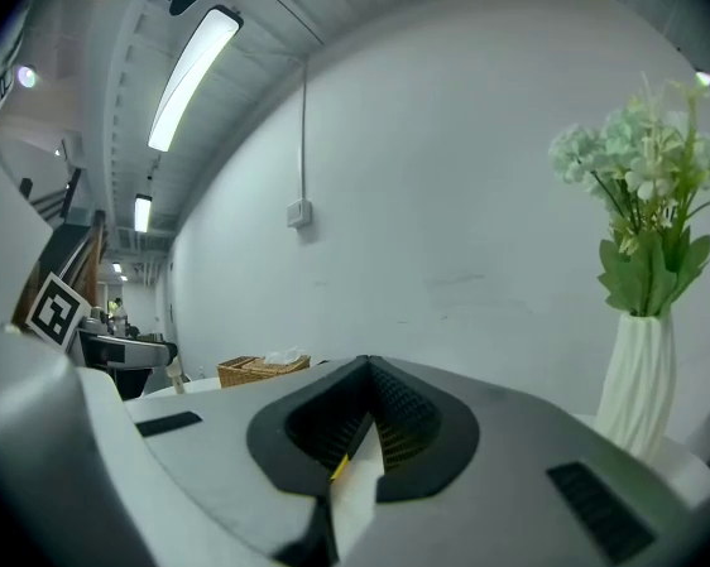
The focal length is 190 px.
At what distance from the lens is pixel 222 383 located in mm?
542

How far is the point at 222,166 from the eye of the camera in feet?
4.603

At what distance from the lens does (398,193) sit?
0.494m

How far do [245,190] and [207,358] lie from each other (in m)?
1.481

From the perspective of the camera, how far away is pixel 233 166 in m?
1.232

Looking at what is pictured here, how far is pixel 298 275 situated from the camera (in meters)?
0.717

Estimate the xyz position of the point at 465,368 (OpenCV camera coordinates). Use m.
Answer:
(0.261, 0.208, 0.400)

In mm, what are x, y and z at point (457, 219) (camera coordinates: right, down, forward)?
(249, -155, 410)

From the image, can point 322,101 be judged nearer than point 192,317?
Yes

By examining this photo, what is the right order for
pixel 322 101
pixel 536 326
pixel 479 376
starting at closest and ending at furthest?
pixel 536 326
pixel 479 376
pixel 322 101

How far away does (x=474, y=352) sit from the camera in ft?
1.280

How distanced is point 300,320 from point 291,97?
1.293 metres

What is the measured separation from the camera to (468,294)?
402 millimetres

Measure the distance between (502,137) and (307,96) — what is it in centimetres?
100.2

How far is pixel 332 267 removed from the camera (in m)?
0.623

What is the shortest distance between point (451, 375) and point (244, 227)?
118.8cm

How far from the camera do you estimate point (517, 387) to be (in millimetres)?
328

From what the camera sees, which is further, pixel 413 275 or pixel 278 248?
pixel 278 248

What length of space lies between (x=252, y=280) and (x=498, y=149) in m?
1.116

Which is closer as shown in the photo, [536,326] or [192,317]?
[536,326]

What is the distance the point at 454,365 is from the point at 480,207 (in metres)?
0.388

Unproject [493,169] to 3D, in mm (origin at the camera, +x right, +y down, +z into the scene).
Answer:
(336, -274, 352)

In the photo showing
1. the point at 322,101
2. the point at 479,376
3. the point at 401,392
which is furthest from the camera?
the point at 322,101
